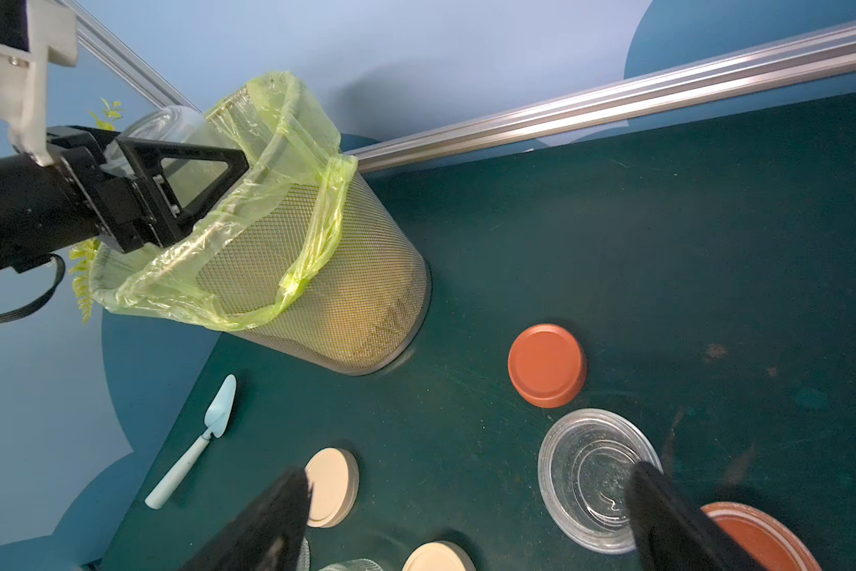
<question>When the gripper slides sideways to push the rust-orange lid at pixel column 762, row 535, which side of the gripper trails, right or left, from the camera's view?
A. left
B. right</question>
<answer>A</answer>
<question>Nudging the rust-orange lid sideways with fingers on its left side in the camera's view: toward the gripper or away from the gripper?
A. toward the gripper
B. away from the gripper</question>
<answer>B</answer>
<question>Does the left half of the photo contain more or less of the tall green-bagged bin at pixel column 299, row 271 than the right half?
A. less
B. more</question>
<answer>B</answer>
